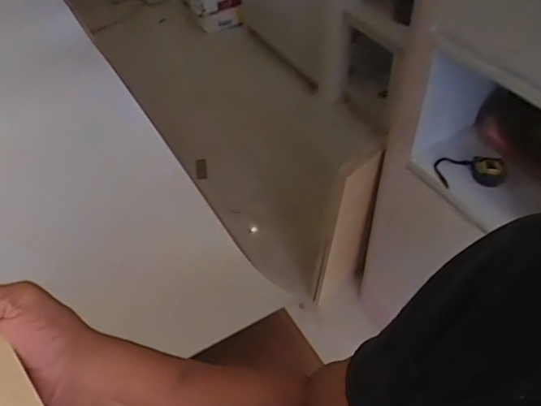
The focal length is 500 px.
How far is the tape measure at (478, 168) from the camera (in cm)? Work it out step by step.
Opposite edges: (435, 173), (507, 171)
Real size ≈ 16.2 cm
Size in the image = √((507 − 435)² + (173 − 171)²) = 72 px
Depth = focal length × real size / size in the image = 500 × 16.2 / 72 = 112.5 cm
